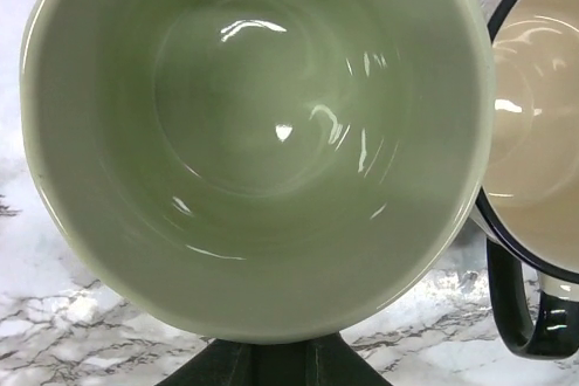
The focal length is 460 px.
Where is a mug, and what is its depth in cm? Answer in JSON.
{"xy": [256, 144], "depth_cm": 16.4}
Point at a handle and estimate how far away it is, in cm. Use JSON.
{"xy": [555, 337], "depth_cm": 13.6}
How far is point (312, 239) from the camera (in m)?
0.132
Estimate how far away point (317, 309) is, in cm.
10.3
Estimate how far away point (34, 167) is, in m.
0.089
